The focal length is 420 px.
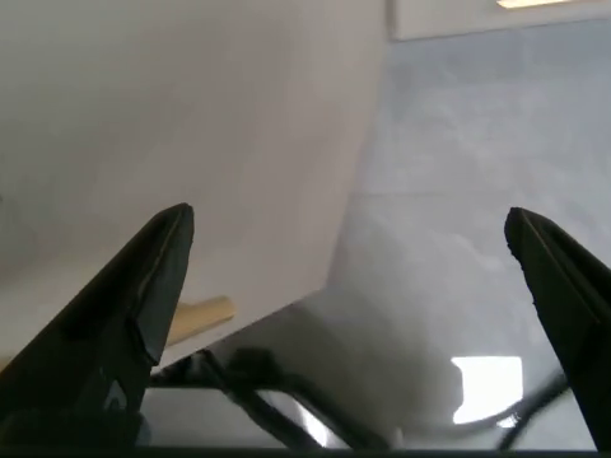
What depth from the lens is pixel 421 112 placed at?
68.9 cm

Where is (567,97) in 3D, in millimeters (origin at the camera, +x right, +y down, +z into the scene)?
(412, -208, 634)

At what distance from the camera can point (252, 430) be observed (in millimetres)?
497

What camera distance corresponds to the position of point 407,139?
696 mm

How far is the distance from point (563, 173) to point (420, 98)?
0.845 ft

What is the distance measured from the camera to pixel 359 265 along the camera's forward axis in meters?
0.71

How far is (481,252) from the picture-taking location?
2.199 ft

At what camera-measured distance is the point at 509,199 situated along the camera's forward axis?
2.176 ft

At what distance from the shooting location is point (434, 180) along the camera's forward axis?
687mm

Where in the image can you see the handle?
(203,317)

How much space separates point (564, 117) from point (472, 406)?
19.58 inches

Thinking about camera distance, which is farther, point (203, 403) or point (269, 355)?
point (269, 355)

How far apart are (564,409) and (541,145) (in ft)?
1.41

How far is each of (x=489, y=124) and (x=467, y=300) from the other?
29.3 cm

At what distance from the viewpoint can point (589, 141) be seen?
24.74 inches

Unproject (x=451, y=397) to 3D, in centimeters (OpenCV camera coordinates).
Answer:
(24.7, 28.6, 69.3)

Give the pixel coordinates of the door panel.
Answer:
[107, 115]
